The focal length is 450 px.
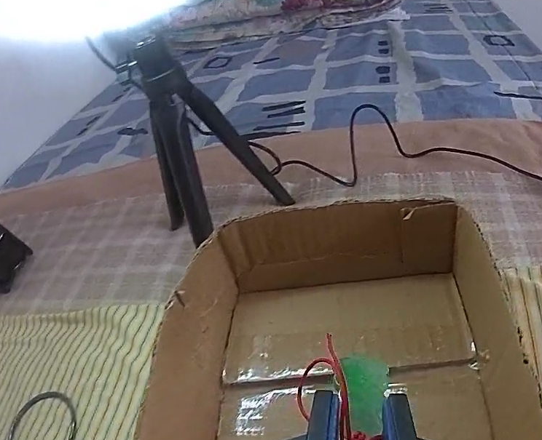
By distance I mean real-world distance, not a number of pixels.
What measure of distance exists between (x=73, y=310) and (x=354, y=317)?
0.250 m

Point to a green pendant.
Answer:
(365,388)

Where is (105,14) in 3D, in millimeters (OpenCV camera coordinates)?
(-110, -134, 253)

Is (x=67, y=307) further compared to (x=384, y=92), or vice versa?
(x=384, y=92)

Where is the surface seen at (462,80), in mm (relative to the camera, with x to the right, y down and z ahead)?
(276, -220, 610)

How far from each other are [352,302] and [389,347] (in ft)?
0.151

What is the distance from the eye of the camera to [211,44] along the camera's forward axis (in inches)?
42.18

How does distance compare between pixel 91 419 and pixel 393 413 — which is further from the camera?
pixel 91 419

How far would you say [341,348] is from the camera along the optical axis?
0.261 m

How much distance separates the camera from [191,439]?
21.4 centimetres

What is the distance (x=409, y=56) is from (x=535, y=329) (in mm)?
624

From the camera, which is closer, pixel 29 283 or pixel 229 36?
pixel 29 283

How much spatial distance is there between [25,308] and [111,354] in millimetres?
152

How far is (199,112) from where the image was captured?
12.85 inches

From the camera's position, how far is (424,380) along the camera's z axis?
0.748 ft

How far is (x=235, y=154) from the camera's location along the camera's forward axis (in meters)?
0.369

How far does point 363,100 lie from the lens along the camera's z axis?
0.609m

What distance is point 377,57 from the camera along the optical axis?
0.759m
